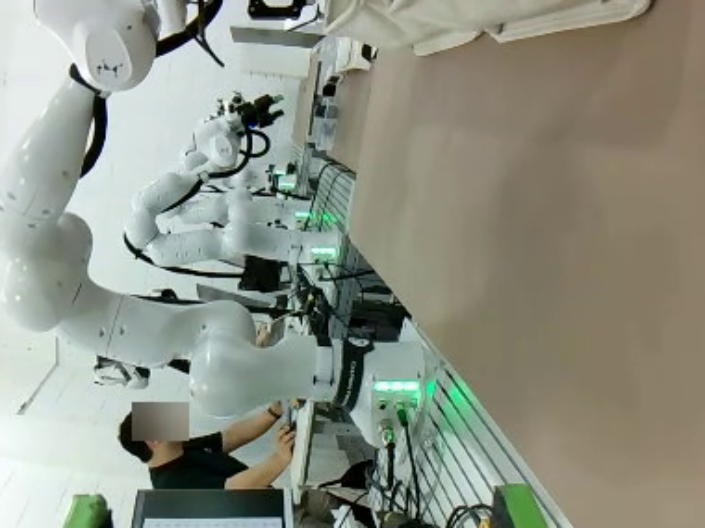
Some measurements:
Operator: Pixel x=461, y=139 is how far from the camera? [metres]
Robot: Pixel x=461, y=139 sits about 0.72 m away.
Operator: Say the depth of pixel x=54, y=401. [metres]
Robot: It's roughly 4.49 m from the lens.
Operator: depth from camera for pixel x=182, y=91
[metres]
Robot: Around 4.45 m.
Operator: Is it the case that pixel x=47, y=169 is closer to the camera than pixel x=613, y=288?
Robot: no
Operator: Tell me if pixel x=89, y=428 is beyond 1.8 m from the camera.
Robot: yes
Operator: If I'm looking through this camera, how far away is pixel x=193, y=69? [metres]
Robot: It's roughly 4.42 m from the lens.
